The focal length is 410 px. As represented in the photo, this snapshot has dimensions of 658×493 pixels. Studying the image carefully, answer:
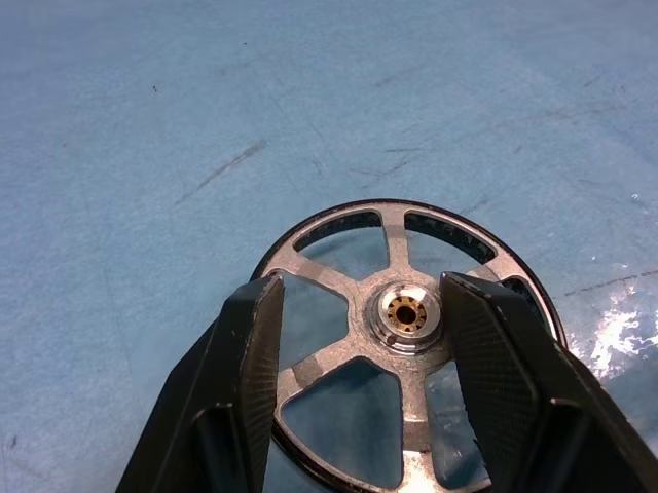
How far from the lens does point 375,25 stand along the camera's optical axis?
25.0 centimetres

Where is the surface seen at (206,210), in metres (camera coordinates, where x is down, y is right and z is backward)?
(-0.016, -0.049, -0.164)

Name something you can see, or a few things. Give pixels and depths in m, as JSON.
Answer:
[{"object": "spoked rotor", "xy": [396, 349], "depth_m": 0.099}]

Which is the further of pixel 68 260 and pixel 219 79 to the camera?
pixel 219 79

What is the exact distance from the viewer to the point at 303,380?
0.099m

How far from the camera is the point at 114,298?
0.141 m

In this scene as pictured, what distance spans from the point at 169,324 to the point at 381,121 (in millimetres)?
134

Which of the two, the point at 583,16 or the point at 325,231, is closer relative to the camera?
the point at 325,231

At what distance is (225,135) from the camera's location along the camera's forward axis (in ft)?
0.623

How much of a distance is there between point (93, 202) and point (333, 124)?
0.112 metres

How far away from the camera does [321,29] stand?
0.246m

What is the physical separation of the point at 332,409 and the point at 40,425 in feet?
0.283

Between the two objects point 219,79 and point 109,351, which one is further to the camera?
point 219,79

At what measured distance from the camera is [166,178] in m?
0.175

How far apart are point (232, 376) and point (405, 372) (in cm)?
4.8

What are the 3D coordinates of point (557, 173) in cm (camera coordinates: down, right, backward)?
(-3.6, 10.6, -18.1)

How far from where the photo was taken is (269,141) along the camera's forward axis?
0.187 m

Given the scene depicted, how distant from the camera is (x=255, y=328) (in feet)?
0.244
